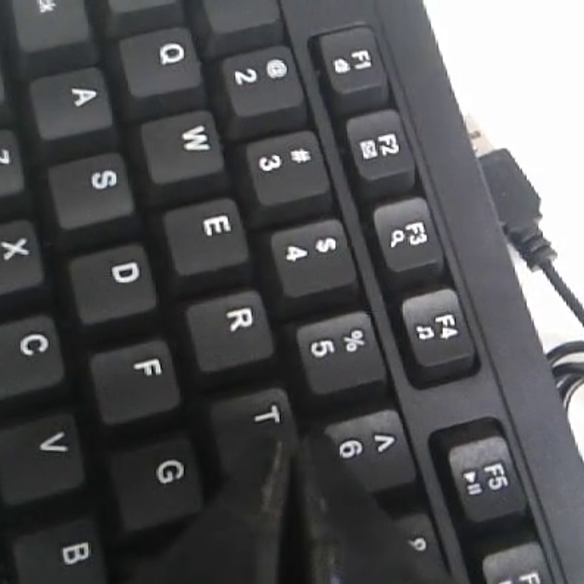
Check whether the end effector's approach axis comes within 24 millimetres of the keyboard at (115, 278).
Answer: no
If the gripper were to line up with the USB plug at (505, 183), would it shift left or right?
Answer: The answer is right.
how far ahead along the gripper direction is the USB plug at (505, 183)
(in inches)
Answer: It's 2.3 inches.
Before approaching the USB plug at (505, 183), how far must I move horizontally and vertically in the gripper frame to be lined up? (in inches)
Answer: It's 1.9 inches to the right and 1.8 inches up.
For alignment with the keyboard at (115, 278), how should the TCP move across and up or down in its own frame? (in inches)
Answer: The sideways and vertical offset from the gripper's axis to the keyboard at (115, 278) is 1.3 inches to the left and 1.3 inches up.
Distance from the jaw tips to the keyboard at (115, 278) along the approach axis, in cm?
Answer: Still 2.9 centimetres.
